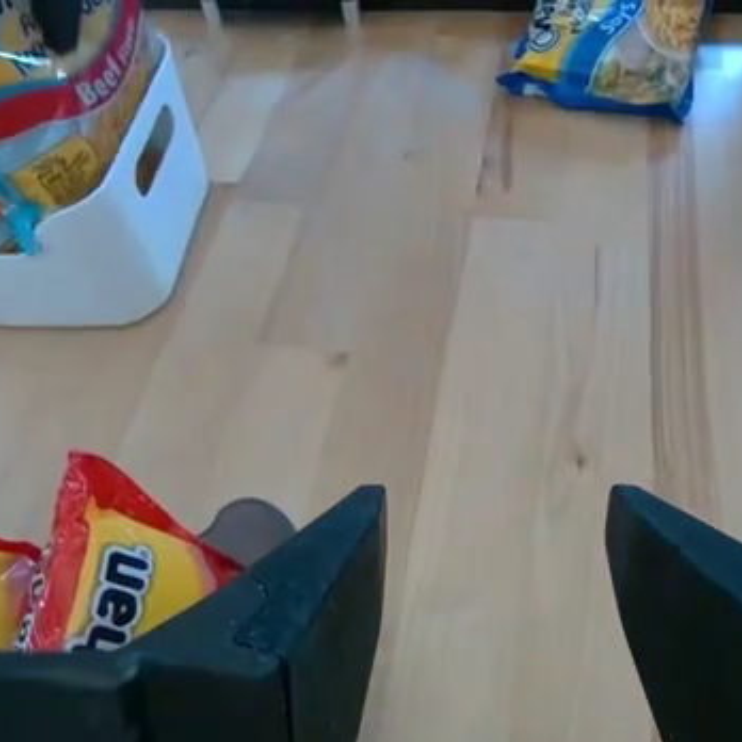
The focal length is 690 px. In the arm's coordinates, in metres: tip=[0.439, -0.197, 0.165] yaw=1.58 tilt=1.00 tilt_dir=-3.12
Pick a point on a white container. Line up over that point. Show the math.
White container: at (94, 280)
Where the gripper would land: (474, 730)
Error right in the image ≈ -0.175 m
Error up in the image ≈ 0.192 m
Image right, in the arm's axes = (cos(yaw), sin(yaw)) = (cos(1.58), sin(1.58)) = (-0.009, 1.000)
Image up, in the arm's axes = (-sin(yaw), cos(yaw)) = (-1.000, -0.009)
Move = error right × image right + error up × image up = -0.175 × (-0.009, 1.000) + 0.192 × (-1.000, -0.009) = (-0.190, -0.177) m
New position = tip + move = (0.439, -0.197) + (-0.190, -0.177) = (0.249, -0.374) m
Distance to move = √((-0.190)² + (-0.177)²) = 0.260 m
Lined up already (within 0.02 m)? 0.260 ≥ 0.02, so no
